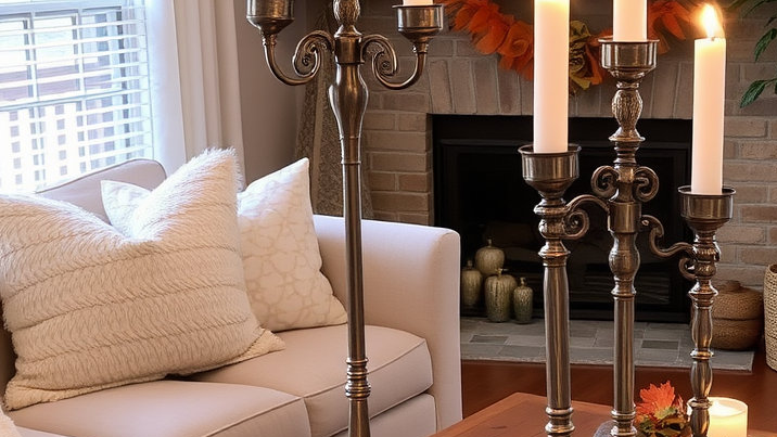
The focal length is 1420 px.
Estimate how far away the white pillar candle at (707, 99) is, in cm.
176.8
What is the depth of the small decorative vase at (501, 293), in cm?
524.2
